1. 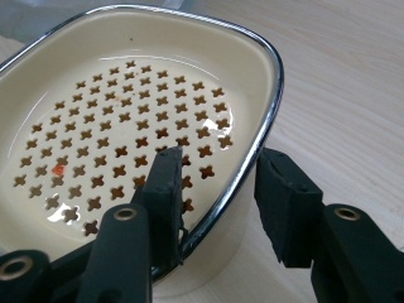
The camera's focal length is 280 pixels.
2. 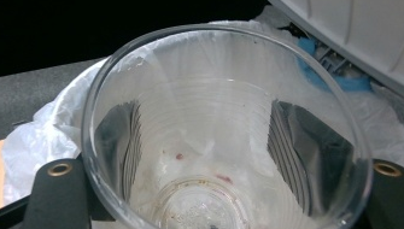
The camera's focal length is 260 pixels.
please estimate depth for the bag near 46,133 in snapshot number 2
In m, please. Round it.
0.15 metres.

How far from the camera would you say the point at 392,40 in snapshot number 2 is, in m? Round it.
0.15 metres.

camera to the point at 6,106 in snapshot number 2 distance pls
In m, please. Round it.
1.18 metres.

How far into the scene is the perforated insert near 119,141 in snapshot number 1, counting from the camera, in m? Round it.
0.15 metres.

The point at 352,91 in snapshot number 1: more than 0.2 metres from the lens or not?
Yes.

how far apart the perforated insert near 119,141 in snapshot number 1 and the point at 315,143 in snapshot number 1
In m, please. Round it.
0.18 metres.

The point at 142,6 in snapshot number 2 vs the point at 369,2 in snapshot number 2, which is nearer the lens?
The point at 369,2 in snapshot number 2.

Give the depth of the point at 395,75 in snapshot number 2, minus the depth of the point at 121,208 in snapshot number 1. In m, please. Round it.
0.09 metres.

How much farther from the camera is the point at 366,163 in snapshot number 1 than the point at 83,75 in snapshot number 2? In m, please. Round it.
0.06 metres.

